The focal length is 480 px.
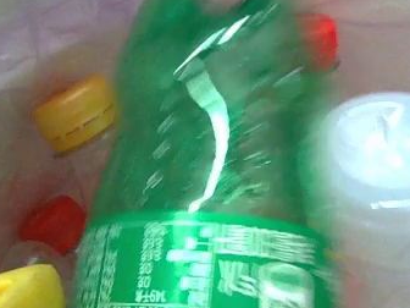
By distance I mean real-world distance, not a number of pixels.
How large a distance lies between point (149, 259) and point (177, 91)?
40 mm

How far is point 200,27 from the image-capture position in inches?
4.76

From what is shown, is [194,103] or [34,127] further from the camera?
[34,127]

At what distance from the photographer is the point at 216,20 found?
0.123 metres

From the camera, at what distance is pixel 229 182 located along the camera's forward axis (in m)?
0.101

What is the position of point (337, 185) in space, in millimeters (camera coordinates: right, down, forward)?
(37, 9, 133)

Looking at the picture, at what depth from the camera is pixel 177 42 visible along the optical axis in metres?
0.119

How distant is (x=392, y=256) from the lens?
0.135 meters

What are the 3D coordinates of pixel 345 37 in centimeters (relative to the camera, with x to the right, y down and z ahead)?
(6.3, -5.2, 20.6)

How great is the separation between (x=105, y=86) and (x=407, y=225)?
11.9 cm

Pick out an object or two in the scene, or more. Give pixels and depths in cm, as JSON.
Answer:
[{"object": "yellow cap", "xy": [75, 111], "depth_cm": 17.2}]

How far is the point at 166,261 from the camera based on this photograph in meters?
0.091

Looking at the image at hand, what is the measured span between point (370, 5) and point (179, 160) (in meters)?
0.129

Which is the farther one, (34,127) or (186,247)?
(34,127)

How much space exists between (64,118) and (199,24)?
0.234 ft

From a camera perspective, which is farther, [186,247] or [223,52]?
[223,52]

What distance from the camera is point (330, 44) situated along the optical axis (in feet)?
0.628

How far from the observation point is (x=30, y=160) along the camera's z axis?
0.191 m
